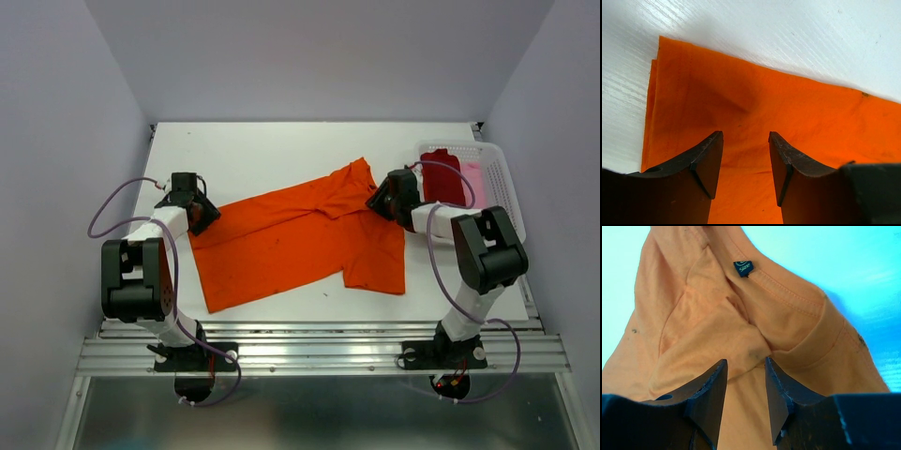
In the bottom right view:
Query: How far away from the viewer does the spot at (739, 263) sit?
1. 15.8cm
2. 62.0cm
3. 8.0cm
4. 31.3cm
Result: 1. 15.8cm
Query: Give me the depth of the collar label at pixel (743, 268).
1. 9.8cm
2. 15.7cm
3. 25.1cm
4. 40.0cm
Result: 2. 15.7cm
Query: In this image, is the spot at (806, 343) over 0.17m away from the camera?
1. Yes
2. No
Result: 2. No
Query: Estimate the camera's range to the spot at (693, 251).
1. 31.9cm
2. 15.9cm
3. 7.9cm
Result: 2. 15.9cm
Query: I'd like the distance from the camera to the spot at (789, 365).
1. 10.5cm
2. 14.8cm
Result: 2. 14.8cm
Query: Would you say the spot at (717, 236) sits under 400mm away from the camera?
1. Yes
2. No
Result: 1. Yes
